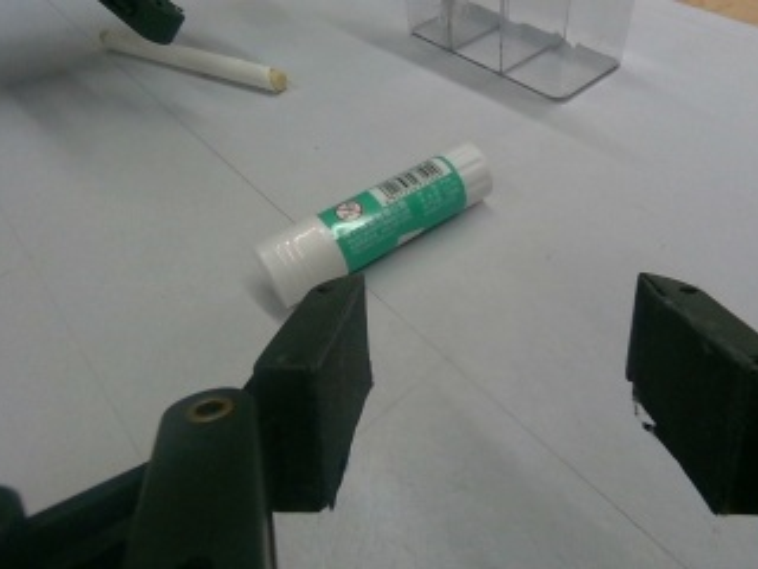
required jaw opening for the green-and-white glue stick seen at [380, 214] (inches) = 0.9
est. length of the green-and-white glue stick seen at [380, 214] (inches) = 3.7
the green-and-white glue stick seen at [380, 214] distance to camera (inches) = 7.5
